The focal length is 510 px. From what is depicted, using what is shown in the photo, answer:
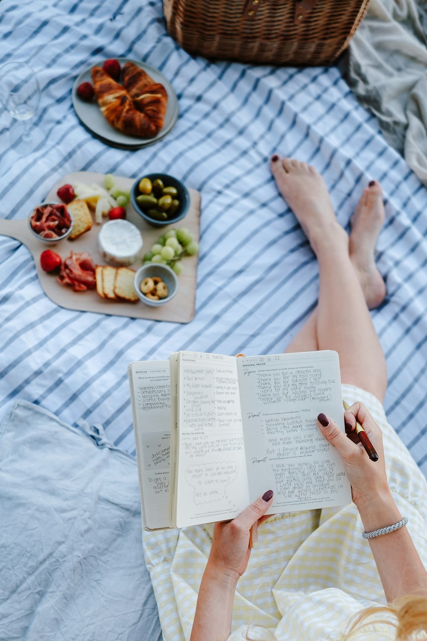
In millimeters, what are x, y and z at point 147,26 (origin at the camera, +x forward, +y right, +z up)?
(1461, -188, 841)

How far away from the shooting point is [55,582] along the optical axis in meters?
0.85

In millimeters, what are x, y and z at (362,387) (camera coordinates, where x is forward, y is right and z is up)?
(1082, 317, -142)

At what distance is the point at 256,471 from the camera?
2.52 feet

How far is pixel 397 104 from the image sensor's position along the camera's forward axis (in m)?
1.54

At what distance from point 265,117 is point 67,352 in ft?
2.91

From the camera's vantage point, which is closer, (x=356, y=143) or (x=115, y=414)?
(x=115, y=414)

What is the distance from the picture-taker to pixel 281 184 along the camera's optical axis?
142 centimetres

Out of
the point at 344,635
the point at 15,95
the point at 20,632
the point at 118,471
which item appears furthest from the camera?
the point at 15,95

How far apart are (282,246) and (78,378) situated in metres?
0.64

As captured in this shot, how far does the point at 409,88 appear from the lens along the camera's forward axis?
156 centimetres

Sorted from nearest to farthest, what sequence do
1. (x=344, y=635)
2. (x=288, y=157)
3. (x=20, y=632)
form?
1. (x=344, y=635)
2. (x=20, y=632)
3. (x=288, y=157)

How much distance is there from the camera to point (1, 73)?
4.18ft

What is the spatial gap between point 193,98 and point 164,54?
6.1 inches

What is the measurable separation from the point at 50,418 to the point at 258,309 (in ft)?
1.85

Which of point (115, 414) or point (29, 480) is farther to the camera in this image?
point (115, 414)

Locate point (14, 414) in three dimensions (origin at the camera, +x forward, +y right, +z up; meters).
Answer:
(1.01, -0.39, -0.19)

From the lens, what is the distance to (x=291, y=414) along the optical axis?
0.79m

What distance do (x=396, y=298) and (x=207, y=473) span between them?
0.82m

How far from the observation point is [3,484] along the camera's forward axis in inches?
35.3

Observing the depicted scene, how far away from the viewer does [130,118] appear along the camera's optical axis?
1.32 metres

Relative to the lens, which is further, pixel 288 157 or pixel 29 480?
pixel 288 157

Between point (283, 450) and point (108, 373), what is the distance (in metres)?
0.50
